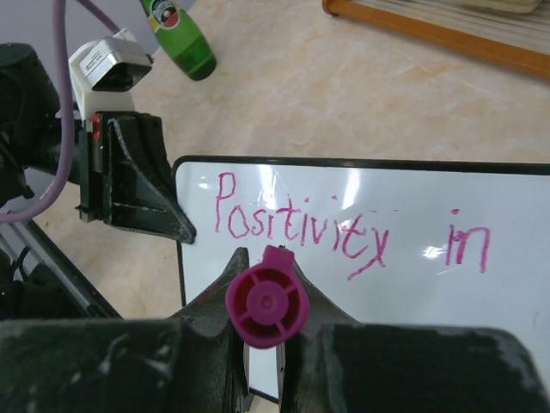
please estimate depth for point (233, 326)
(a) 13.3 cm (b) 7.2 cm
(b)
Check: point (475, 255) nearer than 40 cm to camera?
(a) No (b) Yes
(b)
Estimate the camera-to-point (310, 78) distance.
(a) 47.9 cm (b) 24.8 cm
(a)
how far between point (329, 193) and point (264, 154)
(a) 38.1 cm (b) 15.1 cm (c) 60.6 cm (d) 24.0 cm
(d)
